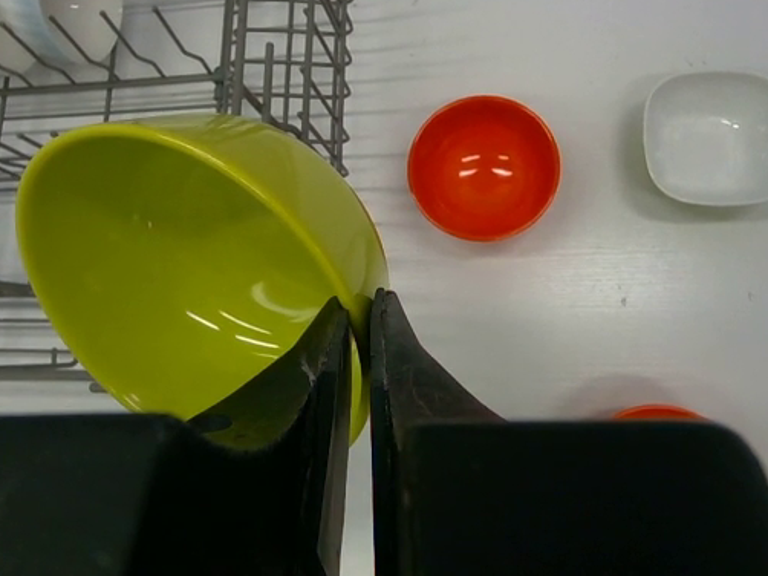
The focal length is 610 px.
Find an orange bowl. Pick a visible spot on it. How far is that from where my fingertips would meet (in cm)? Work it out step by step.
Where the fingertips would meet: pixel (364, 304), depth ≈ 14.9 cm
Orange bowl: pixel (484, 167), depth ≈ 47.7 cm
Forward = object depth - fingertip depth = 47.7 - 14.9 = 32.8 cm
Right of the fingertips ≈ 8.3 cm
Down from the fingertips ≈ -6.5 cm
Total distance = √(forward² + right² + down²) = √(32.8² + 8.3² + (-6.5)²) = 34.5 cm
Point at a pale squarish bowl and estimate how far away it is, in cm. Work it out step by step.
Pixel: (719, 138)
Edges: (719, 71), (719, 207)
Size in the image = 207 - 71 = 136 px
True size ≈ 10.0 cm
Distance from the camera = focal length · true size / size in the image = 610 · 10.0 / 136 = 44.9 cm
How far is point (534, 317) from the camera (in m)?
0.47
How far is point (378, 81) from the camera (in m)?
0.53
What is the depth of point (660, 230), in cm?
46.8
